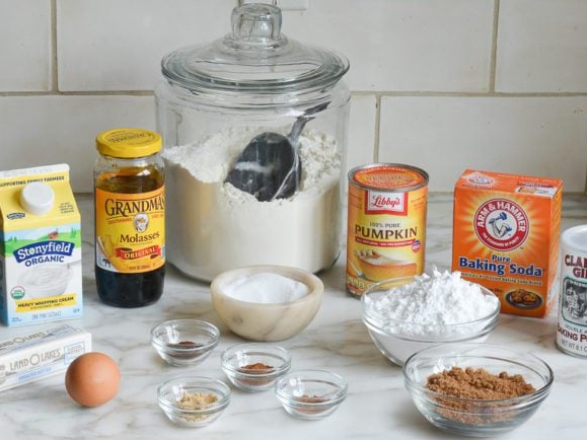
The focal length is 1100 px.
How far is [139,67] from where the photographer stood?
5.46ft

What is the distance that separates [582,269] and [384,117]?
551mm

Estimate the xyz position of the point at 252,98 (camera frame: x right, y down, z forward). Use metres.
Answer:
(-0.05, -0.15, 1.40)

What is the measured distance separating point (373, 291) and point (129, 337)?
0.30 meters

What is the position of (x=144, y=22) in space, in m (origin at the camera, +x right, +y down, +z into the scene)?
(-0.22, -0.29, 1.64)

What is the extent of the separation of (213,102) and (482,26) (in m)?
0.49

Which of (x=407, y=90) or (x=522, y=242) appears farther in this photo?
(x=407, y=90)

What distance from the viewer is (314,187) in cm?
145

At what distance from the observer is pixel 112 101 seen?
168 cm

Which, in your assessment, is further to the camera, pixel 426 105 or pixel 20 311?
pixel 426 105

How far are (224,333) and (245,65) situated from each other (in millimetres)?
345

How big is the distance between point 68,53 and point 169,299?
0.45 meters

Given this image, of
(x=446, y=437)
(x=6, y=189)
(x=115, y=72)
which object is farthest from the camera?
(x=115, y=72)

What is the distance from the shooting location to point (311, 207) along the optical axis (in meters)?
1.45

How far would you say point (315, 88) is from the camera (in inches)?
56.0

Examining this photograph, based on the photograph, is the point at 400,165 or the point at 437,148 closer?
the point at 400,165

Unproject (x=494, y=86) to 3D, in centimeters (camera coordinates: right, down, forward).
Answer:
(31, -21, 172)

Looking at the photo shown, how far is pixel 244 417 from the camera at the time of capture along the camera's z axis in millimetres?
1149

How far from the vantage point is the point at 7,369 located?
3.87 feet

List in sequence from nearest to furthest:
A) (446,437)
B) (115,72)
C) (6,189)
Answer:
1. (446,437)
2. (6,189)
3. (115,72)

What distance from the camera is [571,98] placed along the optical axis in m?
1.73

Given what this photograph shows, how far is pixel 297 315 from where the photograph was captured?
1285 mm

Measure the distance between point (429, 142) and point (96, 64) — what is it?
528mm
